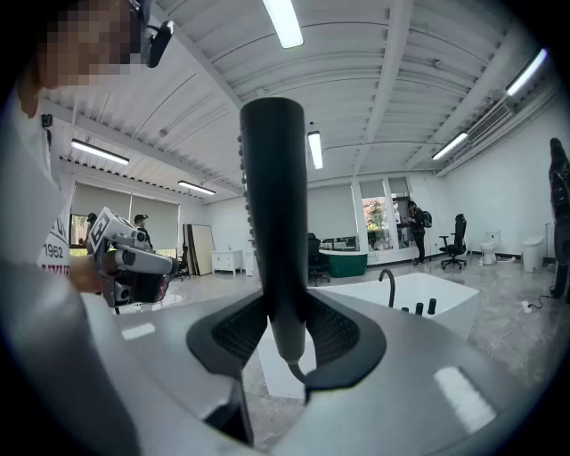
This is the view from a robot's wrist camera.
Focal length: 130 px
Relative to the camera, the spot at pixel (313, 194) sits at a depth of 3855mm.
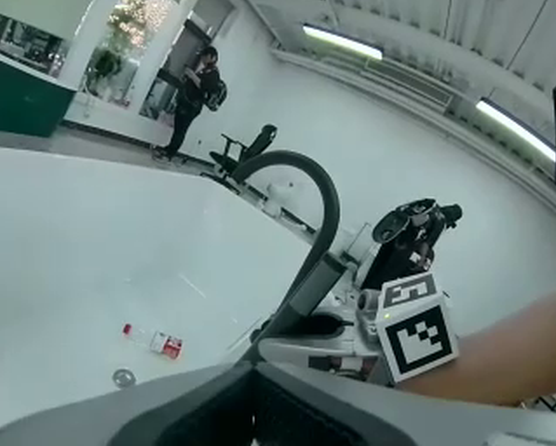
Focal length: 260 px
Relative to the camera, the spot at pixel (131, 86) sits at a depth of 2772mm.
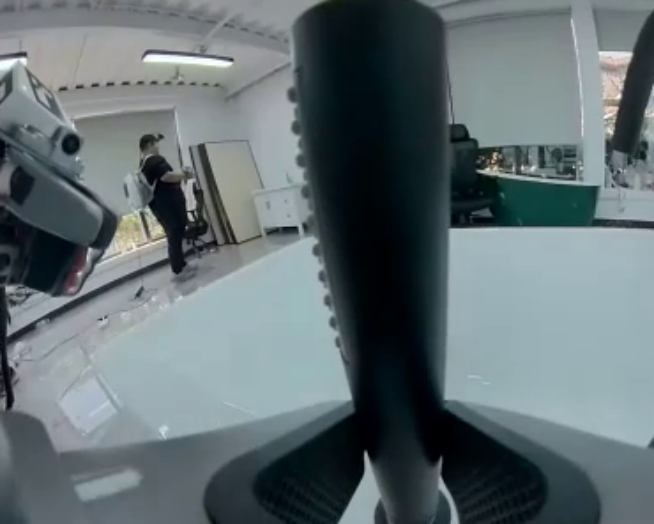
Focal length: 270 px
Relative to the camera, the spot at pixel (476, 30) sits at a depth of 2096mm.
